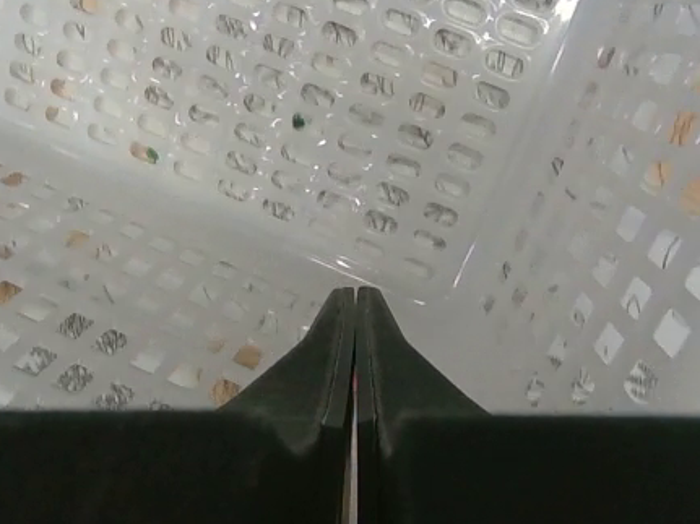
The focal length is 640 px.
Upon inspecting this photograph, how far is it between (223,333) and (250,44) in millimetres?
87

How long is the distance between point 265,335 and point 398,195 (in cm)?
5.8

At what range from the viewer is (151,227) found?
204 mm

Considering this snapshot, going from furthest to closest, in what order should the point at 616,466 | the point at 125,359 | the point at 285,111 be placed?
the point at 285,111 > the point at 125,359 > the point at 616,466

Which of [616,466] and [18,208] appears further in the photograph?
[18,208]

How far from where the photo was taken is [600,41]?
6.72 inches

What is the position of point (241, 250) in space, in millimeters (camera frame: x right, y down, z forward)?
(-35, -4, 206)

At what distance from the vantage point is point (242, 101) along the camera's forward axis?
0.651 feet

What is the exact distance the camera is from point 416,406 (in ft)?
0.271

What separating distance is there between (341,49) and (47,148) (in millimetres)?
107

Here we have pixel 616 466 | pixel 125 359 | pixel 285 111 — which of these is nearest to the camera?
pixel 616 466

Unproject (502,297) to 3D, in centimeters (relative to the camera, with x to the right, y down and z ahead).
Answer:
(4.5, 1.0, 18.9)

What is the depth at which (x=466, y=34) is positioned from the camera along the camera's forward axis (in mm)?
178

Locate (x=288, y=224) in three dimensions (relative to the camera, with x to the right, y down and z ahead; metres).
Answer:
(-0.020, -0.012, 0.207)

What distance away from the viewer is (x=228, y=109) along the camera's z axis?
20.0 centimetres

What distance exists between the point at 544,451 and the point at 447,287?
0.171m

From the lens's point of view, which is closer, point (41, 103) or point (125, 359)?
point (125, 359)

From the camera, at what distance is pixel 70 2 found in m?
0.201

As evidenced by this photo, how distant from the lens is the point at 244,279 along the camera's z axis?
0.652 feet

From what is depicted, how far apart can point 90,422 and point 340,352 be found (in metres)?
0.070

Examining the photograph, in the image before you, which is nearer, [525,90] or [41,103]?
[525,90]

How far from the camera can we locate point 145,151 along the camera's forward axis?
21.0 centimetres

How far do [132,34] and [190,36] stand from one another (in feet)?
0.066
